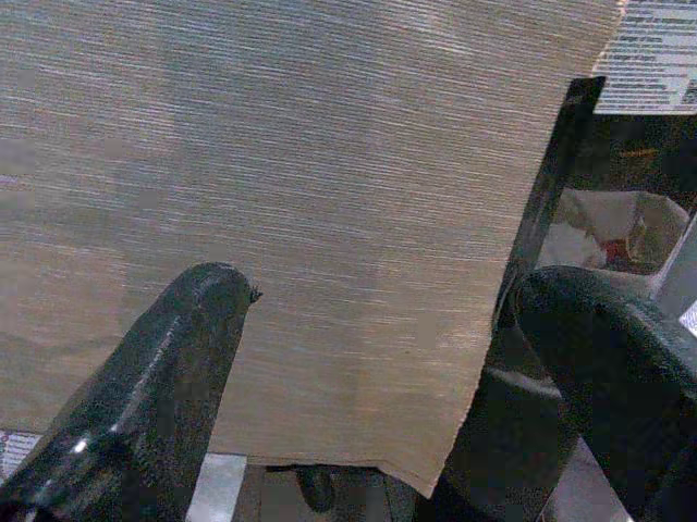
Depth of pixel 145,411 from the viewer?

57 mm

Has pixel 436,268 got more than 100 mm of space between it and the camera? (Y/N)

Y

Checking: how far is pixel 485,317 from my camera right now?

241 mm

